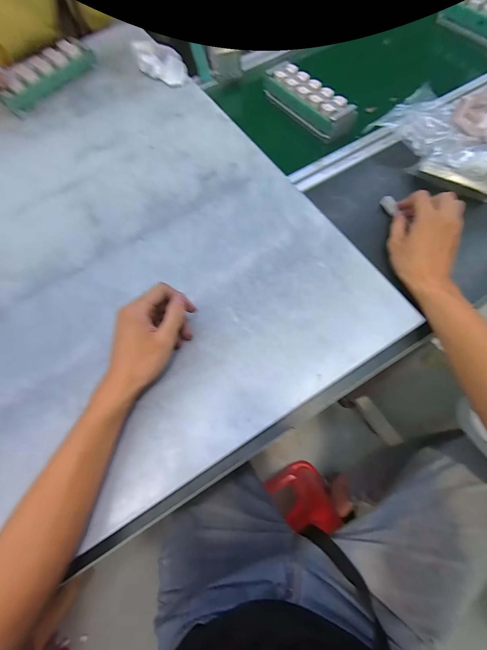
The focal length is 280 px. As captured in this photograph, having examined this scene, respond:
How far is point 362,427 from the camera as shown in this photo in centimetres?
100.9

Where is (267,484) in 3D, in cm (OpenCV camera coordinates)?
(7.5, 49.3, 86.7)

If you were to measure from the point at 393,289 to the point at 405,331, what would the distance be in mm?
58

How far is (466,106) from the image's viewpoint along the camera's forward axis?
18.78 inches

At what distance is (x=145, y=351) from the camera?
302 mm

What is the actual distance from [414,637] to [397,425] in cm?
59.8

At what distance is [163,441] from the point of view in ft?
1.05

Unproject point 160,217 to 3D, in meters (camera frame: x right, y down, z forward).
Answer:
(-0.129, -0.167, 0.435)

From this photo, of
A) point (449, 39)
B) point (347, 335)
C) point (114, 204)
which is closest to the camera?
point (347, 335)

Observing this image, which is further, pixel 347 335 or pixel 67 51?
pixel 67 51

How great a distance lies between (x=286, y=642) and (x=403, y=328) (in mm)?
412

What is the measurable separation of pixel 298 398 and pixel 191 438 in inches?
5.19

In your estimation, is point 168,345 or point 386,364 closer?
point 168,345

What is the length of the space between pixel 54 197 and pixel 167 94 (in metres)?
0.30

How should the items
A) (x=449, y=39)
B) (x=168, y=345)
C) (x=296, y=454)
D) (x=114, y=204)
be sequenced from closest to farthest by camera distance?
(x=168, y=345), (x=114, y=204), (x=449, y=39), (x=296, y=454)

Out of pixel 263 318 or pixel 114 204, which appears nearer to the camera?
pixel 263 318

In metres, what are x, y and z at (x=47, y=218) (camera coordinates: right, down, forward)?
(-0.307, -0.166, 0.439)

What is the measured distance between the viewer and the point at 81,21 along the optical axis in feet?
2.08

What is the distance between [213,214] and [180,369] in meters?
0.24

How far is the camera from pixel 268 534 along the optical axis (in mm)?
475

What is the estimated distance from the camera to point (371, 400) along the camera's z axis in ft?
3.04

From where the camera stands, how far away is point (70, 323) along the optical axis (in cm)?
37.9

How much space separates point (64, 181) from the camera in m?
0.48
